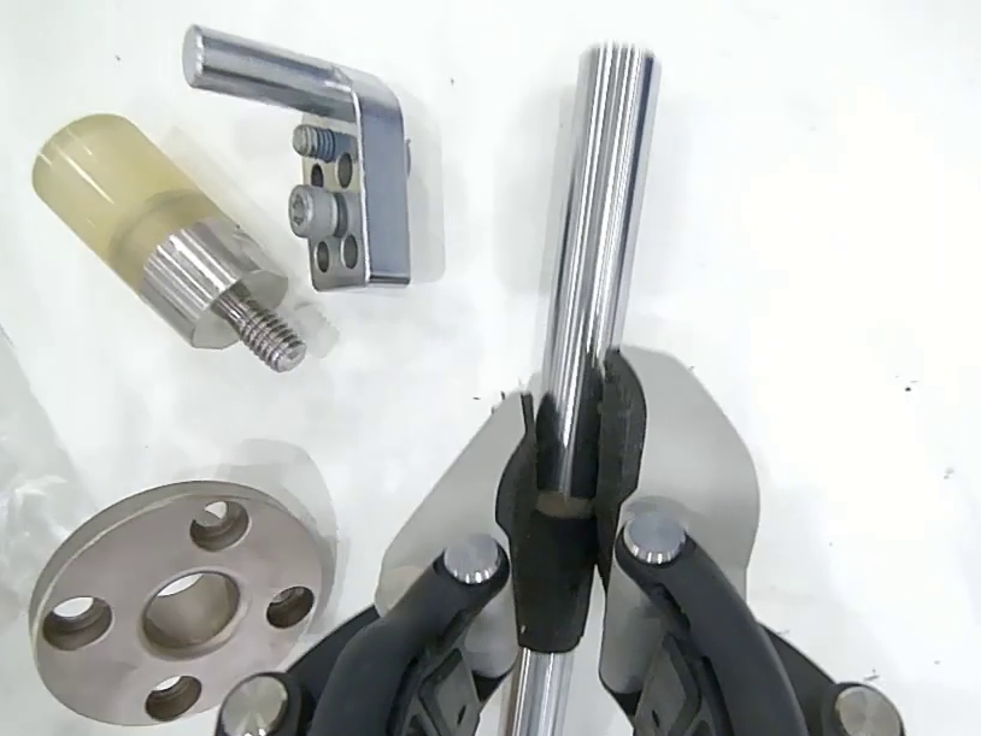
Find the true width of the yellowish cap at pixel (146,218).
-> 2.5 cm
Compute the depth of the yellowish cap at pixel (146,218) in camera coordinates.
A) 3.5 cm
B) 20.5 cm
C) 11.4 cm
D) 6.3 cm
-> C
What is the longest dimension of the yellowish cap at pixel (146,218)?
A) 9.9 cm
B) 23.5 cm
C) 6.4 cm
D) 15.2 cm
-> C
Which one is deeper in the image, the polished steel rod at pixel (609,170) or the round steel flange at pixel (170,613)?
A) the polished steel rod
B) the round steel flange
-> B
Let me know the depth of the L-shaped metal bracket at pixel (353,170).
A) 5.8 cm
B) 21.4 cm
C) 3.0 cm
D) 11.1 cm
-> D
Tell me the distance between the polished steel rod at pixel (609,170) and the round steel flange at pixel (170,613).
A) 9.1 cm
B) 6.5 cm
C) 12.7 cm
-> C
